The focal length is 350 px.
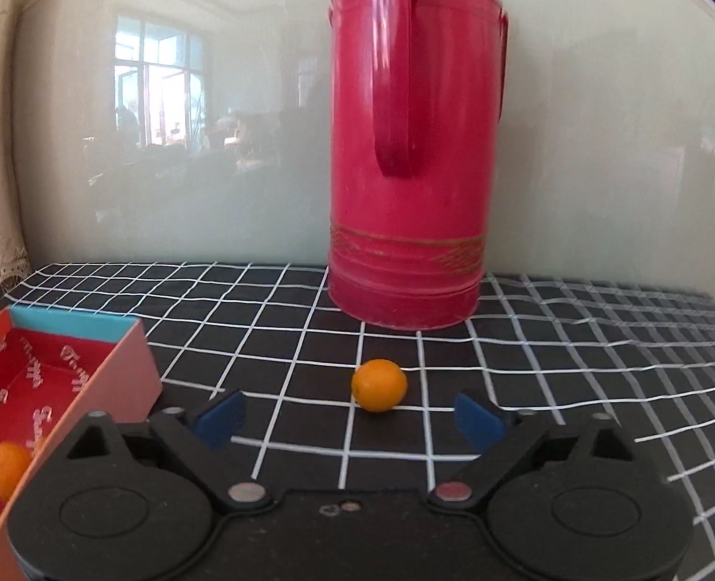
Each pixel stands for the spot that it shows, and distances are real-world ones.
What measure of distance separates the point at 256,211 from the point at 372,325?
0.214 meters

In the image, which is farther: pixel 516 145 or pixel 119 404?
pixel 516 145

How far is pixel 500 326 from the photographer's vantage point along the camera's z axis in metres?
0.289

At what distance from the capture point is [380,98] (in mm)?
190

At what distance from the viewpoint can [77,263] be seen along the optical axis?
15.96 inches

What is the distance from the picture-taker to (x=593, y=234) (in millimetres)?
379

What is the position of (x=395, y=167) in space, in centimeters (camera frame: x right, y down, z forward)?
(2.5, -8.2, 22.3)

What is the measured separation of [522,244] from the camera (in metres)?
0.396

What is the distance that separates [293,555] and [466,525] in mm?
28

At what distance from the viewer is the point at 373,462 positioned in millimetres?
170

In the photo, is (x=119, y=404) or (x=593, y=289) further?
(x=593, y=289)

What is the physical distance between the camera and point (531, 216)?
1.246 ft

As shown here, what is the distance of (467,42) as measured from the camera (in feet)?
0.623

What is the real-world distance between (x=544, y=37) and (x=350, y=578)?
47.3 cm

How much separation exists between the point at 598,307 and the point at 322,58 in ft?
1.345

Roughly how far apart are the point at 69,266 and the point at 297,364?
436mm

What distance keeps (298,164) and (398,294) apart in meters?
0.205

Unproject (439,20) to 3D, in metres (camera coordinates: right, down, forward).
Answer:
(0.055, -0.180, 0.177)

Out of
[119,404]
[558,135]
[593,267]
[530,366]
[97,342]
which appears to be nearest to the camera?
[119,404]

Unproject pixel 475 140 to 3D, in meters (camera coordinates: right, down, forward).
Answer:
(0.087, -0.111, 0.231)

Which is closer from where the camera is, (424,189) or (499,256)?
(424,189)

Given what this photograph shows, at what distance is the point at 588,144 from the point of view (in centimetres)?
33.2

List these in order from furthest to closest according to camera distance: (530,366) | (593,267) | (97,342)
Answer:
(593,267), (530,366), (97,342)
